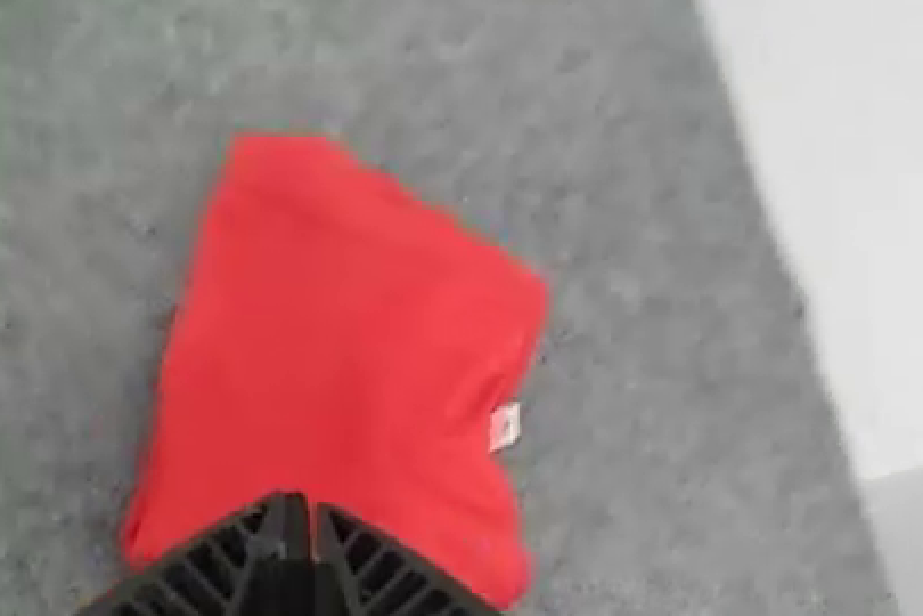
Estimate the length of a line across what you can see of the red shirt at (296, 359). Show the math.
Physical size ≈ 12.6 cm
Opposite edges: (167, 345), (518, 385)
Apparent size = √((518 − 167)² + (385 − 345)²) = 353 px
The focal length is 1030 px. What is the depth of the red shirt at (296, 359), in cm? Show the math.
Distance from the camera = focal length × physical size ÷ apparent size = 1030 × 12.6 ÷ 353 = 36.8 cm
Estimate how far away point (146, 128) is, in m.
0.395
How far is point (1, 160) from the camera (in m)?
0.366
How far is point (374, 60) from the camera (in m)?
0.455
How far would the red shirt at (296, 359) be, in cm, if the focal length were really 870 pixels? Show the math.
Distance from the camera = focal length × physical size ÷ apparent size = 870 × 12.6 ÷ 353 = 31.1 cm
